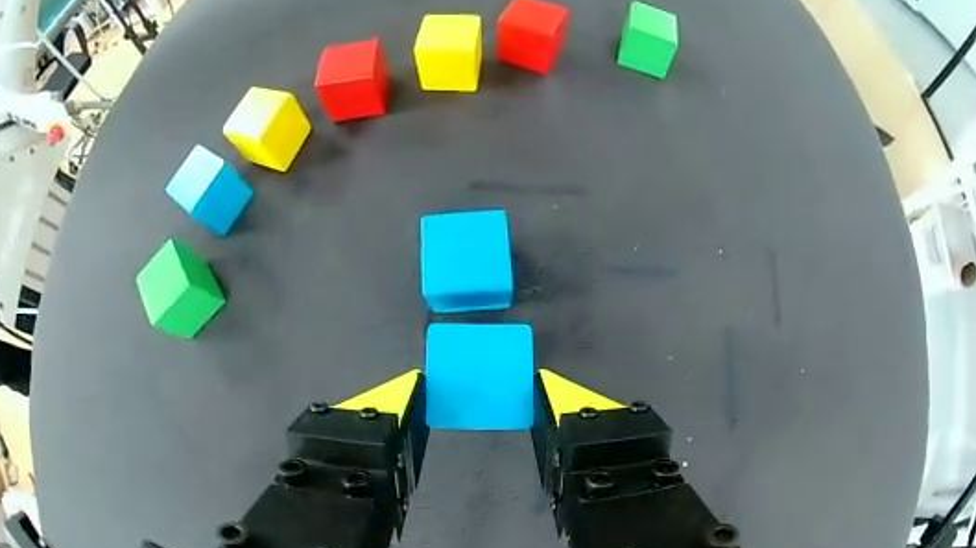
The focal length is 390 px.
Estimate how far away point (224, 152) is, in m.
0.185
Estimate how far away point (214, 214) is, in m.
0.153
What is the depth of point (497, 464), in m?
0.129
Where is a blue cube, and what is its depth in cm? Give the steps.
Pixel: (478, 371)
Endpoints: (425, 377), (534, 377)
Size in pixels = 534 - 425 = 109 px
Physical size ~ 2.8 cm
Depth = focal length * physical size / size in pixels = 390 * 2.8 / 109 = 10.0 cm
